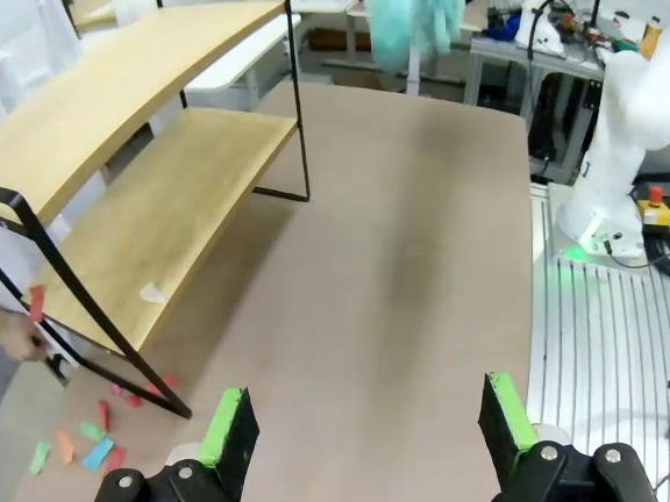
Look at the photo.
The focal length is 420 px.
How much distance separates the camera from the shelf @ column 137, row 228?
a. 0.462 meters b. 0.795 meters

a

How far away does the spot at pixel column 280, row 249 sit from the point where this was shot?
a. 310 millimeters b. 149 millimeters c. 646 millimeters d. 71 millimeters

c

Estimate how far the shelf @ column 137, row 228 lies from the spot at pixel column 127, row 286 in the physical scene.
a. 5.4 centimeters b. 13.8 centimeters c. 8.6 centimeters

c

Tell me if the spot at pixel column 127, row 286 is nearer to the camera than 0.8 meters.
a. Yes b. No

a

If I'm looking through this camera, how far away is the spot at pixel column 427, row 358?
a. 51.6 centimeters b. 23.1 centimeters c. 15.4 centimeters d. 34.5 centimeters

a

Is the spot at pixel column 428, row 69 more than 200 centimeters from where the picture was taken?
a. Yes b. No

a

